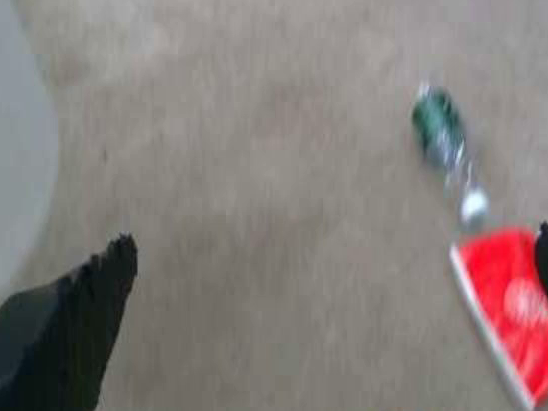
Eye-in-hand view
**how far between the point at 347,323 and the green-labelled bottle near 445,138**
About 24.5 cm

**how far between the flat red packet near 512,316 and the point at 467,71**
About 40.8 cm

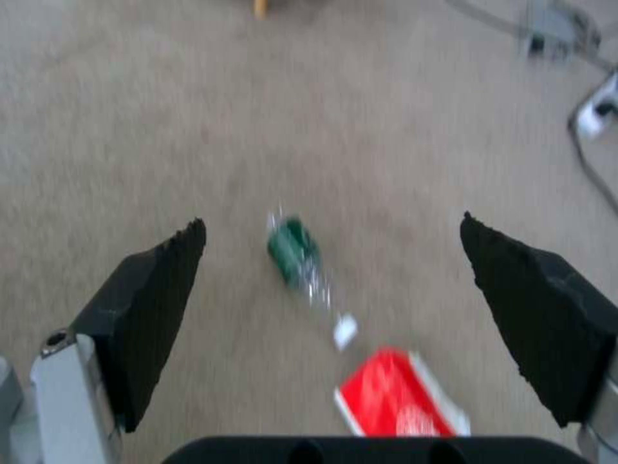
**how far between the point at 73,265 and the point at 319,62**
About 61.4 cm

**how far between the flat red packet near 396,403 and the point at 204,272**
About 29.2 cm

